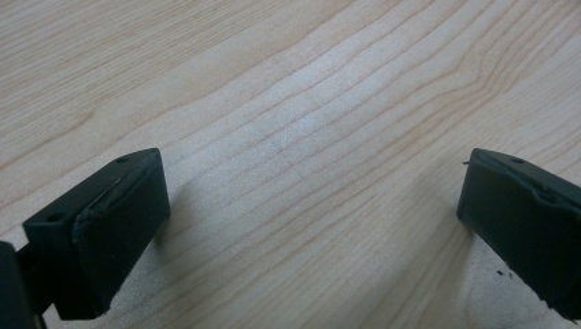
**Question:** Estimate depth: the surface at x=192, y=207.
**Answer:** 9.7 cm

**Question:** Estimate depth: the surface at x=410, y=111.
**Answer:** 11.2 cm

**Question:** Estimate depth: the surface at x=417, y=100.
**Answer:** 11.3 cm

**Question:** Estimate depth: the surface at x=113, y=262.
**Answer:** 6.2 cm

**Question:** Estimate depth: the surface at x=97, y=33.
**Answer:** 12.5 cm

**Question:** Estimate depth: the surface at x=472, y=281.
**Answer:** 8.9 cm

